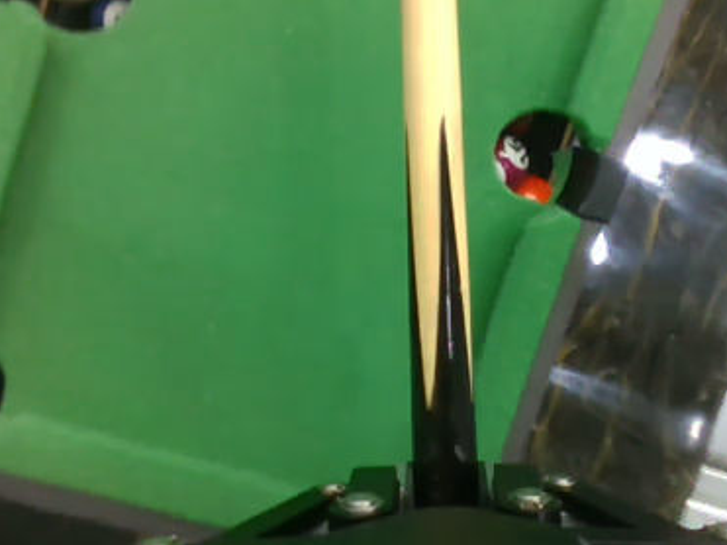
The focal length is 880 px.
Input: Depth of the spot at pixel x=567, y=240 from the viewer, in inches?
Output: 12.4
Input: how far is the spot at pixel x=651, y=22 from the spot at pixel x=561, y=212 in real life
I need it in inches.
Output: 2.9
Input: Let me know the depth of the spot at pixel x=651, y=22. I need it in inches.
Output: 11.9
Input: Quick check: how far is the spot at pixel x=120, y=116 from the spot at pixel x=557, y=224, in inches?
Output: 6.2
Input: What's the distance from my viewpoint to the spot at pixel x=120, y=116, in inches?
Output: 12.2
